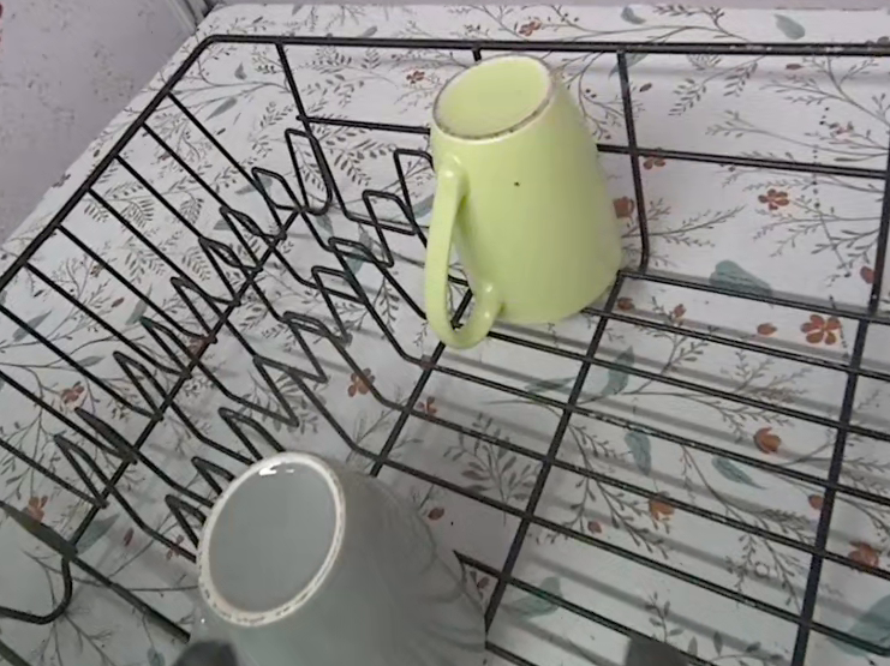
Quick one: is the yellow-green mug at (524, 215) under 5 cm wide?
No.

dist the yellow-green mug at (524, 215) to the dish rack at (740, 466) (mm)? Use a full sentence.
Measured in 3D, the distance from the yellow-green mug at (524, 215) to the dish rack at (740, 466) is 139 mm.

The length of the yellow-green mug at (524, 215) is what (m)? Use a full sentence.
Judging from the image, the yellow-green mug at (524, 215) is about 0.119 m long.

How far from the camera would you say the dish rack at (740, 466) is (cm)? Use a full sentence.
The estimated depth of the dish rack at (740, 466) from the camera is 35.2 cm.

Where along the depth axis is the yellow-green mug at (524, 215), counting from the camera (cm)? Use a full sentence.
Looking through the camera, the yellow-green mug at (524, 215) is about 35.8 cm away.

